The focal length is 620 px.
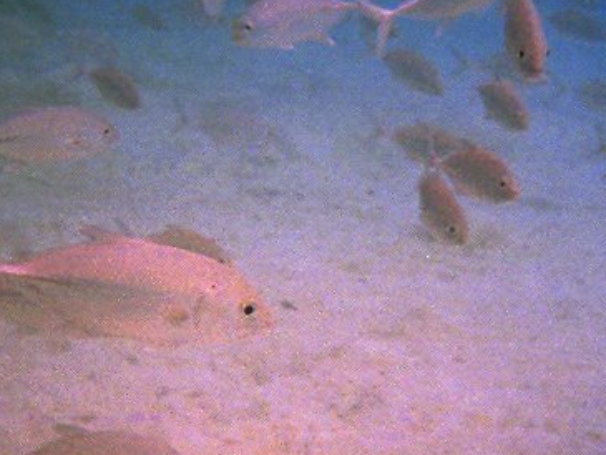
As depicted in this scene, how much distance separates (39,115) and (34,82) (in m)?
5.90

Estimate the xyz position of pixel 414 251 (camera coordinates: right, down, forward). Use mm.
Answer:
(1141, 250, 6229)

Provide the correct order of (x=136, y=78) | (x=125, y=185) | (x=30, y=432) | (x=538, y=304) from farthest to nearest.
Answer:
(x=136, y=78)
(x=125, y=185)
(x=538, y=304)
(x=30, y=432)

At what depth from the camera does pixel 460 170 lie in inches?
175

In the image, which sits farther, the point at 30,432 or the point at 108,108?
the point at 108,108

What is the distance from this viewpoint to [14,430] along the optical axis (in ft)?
11.2

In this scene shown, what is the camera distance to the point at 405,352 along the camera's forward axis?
4.55 meters

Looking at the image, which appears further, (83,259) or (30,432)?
(30,432)

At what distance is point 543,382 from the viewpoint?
14.4ft

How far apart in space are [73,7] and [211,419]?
620 inches

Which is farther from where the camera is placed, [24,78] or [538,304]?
[24,78]

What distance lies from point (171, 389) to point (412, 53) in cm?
470

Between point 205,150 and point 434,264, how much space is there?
148 inches

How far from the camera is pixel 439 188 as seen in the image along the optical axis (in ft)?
13.8

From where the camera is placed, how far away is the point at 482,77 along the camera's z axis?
47.5 feet

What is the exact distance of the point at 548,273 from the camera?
6.14 meters

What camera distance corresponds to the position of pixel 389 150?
927 cm

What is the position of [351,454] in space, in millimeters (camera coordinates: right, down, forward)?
(285, 1316, 3533)

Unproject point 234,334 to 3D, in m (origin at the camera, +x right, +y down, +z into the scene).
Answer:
(-0.29, 0.47, 2.71)

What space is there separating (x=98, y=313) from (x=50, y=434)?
118 cm

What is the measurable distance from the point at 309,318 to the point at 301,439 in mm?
1328

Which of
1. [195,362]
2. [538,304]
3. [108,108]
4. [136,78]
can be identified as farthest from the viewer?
[136,78]

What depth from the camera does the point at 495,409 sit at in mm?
4043
